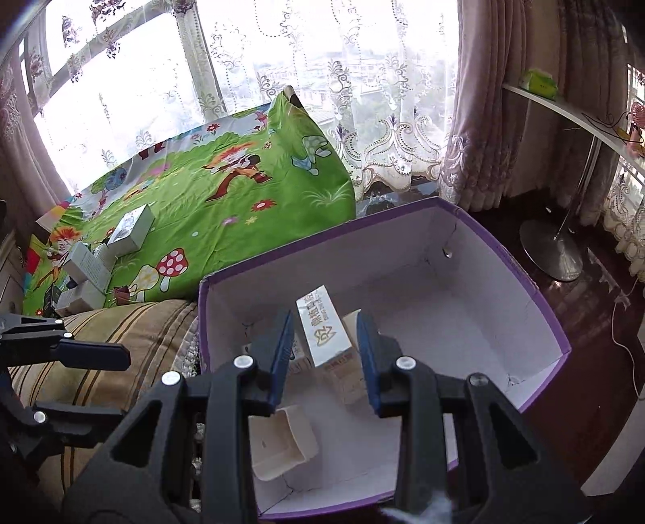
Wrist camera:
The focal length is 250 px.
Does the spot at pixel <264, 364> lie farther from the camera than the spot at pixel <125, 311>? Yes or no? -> no
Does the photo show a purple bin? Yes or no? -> yes
